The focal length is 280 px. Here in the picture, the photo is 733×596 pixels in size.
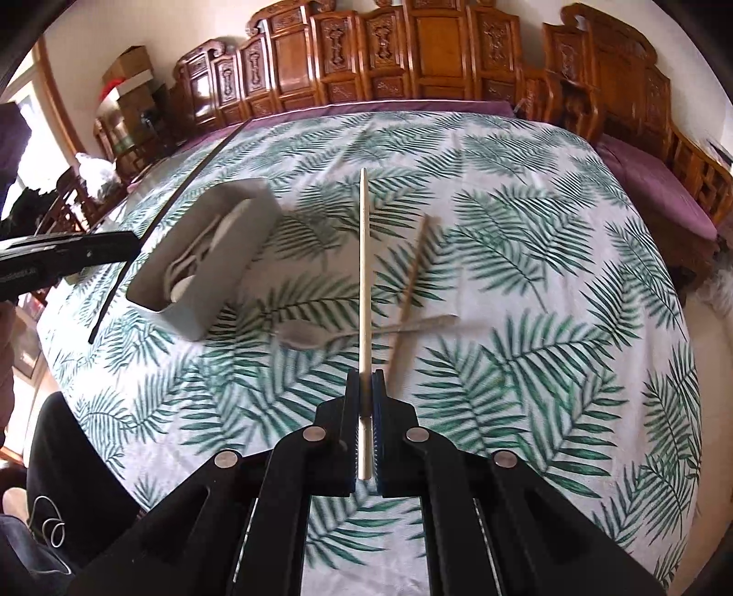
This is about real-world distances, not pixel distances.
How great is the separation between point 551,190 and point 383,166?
243mm

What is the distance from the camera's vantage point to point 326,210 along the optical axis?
328 mm

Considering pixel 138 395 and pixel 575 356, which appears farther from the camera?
pixel 138 395

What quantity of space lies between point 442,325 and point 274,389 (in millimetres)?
141

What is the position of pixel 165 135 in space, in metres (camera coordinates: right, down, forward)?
(-1.313, -1.151, 1.243)

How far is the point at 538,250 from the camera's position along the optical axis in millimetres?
244

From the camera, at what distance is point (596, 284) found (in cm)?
20.9

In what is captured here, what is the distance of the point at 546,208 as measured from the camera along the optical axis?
0.909ft

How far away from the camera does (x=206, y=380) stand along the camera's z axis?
220 millimetres

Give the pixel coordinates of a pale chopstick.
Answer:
(364,257)

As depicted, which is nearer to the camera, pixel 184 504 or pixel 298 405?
pixel 184 504

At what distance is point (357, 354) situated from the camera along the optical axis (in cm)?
21.3

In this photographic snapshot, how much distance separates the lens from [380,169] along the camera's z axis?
0.369m

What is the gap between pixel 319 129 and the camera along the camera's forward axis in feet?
1.738

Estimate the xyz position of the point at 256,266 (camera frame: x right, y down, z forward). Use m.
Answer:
(-0.118, -0.047, 0.291)

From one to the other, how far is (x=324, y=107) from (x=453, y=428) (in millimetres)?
1331

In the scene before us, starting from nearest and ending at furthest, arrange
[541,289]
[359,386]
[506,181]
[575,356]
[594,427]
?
[359,386] → [594,427] → [575,356] → [541,289] → [506,181]

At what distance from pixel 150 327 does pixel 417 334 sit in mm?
307
